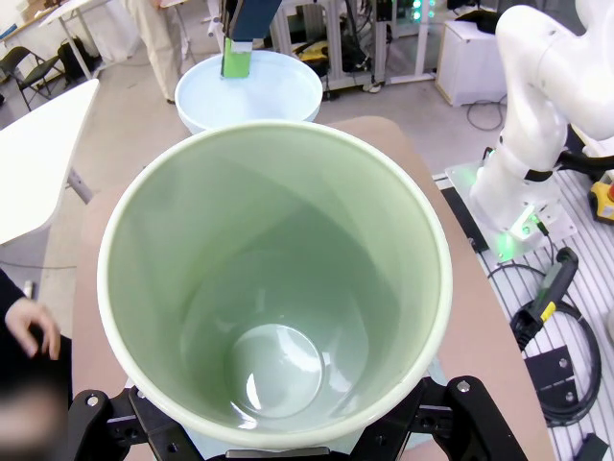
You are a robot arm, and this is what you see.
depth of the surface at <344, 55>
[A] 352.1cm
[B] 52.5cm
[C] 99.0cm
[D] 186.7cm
D
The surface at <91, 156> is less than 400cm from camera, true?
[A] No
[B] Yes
B
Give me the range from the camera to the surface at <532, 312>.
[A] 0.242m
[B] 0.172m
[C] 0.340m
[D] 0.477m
D
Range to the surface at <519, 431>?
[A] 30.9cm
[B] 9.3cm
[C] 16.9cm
A
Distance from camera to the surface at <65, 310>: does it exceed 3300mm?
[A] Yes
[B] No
B
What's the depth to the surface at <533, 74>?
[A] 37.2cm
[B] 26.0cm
A
